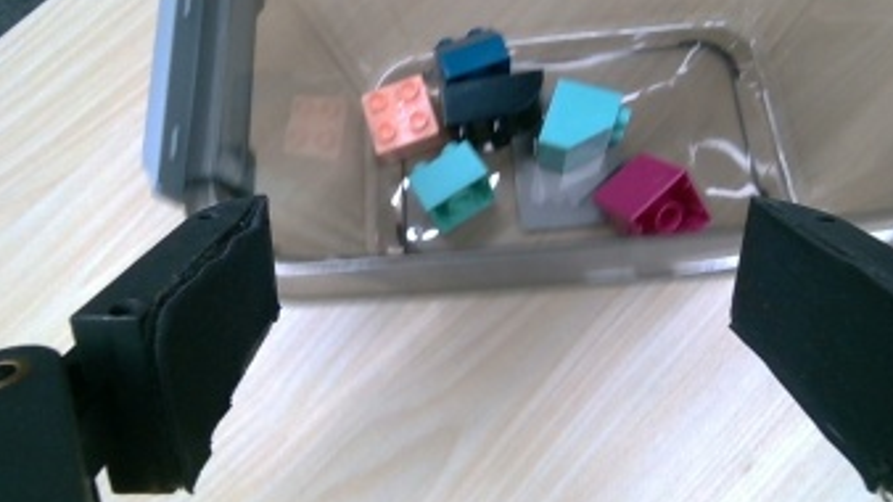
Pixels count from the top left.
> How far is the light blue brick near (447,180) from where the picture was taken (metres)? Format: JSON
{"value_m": 0.252}
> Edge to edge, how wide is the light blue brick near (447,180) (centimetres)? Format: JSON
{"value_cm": 3.2}
